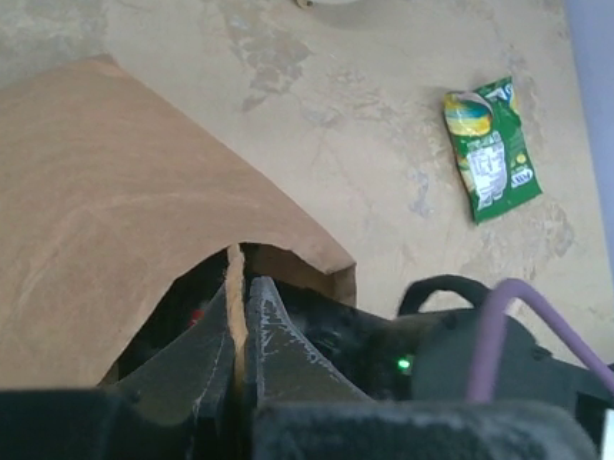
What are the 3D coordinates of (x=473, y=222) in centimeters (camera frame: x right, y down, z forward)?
(21.2, -1.1, 72.3)

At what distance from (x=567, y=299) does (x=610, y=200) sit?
20.0 cm

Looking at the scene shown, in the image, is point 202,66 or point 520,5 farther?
point 520,5

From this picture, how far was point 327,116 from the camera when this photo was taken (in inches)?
24.66

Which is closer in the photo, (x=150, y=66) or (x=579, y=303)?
(x=150, y=66)

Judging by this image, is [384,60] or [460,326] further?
[384,60]

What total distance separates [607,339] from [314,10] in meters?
0.629

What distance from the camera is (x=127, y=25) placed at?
520mm

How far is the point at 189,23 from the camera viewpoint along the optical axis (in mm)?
552

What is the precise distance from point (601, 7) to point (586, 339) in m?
0.510

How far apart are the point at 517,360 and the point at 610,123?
0.806 meters

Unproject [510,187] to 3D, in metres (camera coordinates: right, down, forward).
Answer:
(0.267, -0.056, 0.741)

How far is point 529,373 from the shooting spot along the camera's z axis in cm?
21.1

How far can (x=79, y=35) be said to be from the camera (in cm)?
49.7

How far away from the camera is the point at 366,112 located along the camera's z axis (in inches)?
25.75

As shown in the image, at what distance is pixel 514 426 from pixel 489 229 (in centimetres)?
73.8

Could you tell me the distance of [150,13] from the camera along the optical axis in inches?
20.98

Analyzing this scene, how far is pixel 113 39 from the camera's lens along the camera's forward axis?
51.3 centimetres

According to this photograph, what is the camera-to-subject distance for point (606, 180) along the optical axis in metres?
0.890

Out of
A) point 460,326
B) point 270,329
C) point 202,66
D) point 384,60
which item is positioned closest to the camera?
point 270,329

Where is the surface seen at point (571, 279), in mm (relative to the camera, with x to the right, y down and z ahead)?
(375, 69, 809)

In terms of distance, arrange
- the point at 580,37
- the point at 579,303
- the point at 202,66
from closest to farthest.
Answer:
the point at 202,66
the point at 579,303
the point at 580,37
